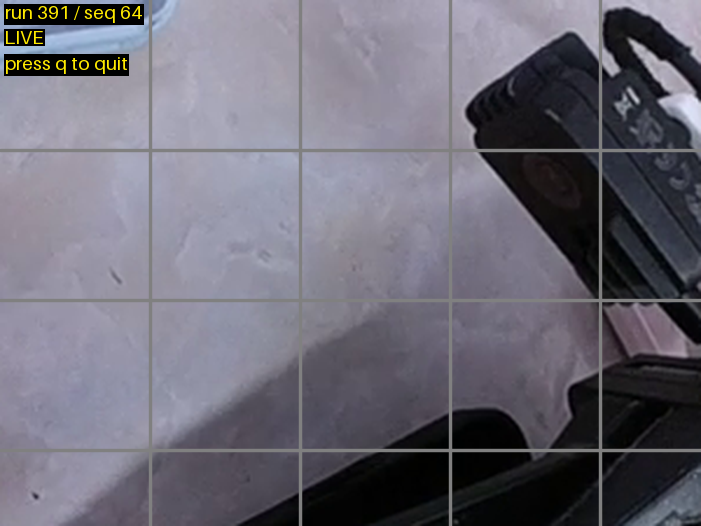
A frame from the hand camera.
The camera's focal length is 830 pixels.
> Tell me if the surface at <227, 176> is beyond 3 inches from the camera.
Yes
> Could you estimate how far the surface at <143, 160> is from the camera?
Roughly 7.1 inches
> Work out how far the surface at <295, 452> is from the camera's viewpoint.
Roughly 7.3 inches
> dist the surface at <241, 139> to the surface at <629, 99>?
Roughly 3.6 inches
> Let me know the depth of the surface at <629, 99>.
Roughly 5.7 inches
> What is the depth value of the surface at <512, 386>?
Roughly 9.1 inches
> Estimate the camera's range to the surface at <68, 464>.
Roughly 6.1 inches
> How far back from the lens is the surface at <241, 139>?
Roughly 7.7 inches
